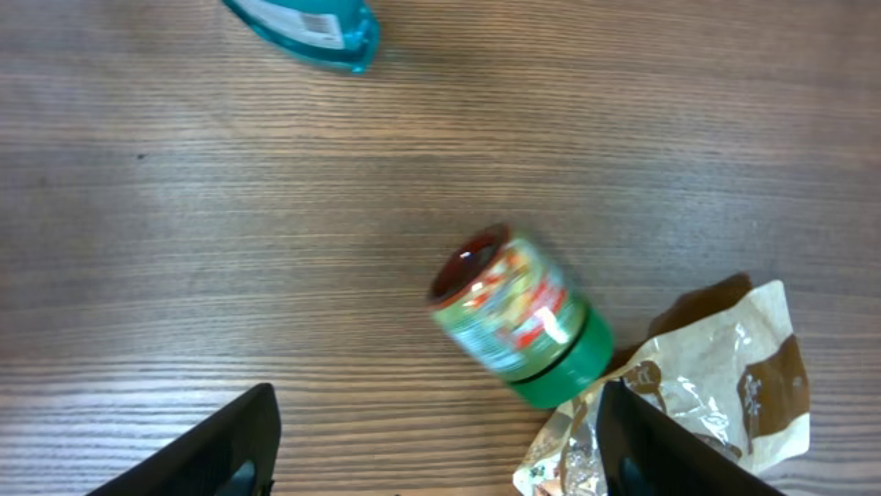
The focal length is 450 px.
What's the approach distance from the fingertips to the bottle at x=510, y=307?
The bottle at x=510, y=307 is 11.0cm ahead.

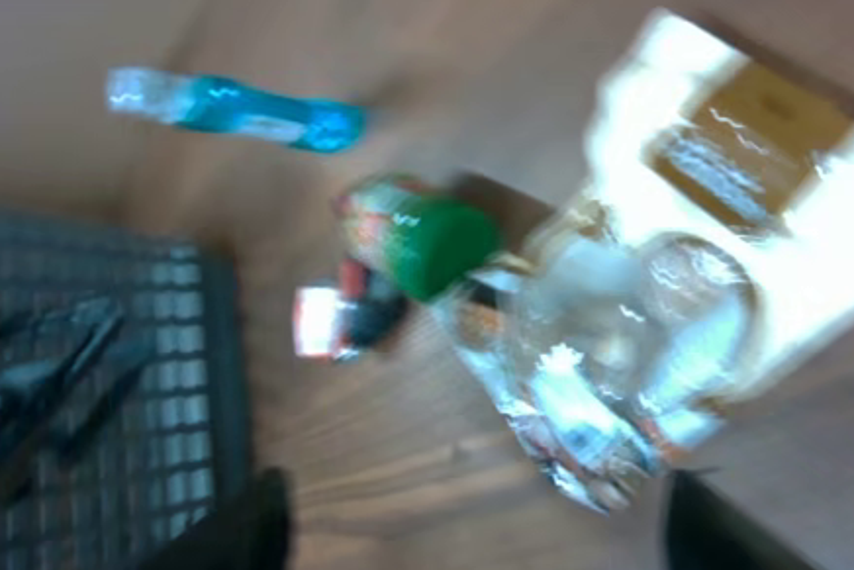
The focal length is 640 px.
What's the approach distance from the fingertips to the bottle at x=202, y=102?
The bottle at x=202, y=102 is 38.9cm ahead.

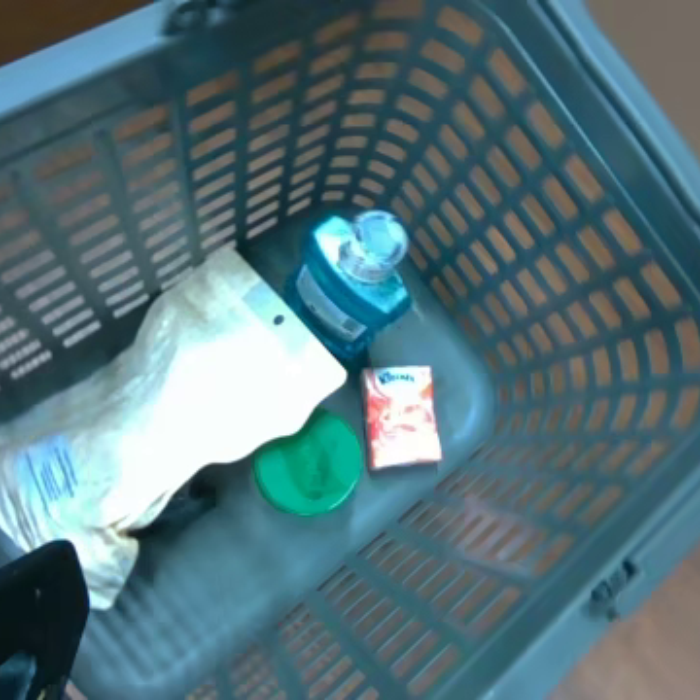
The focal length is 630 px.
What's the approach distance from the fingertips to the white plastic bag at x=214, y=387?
The white plastic bag at x=214, y=387 is 25.9cm ahead.

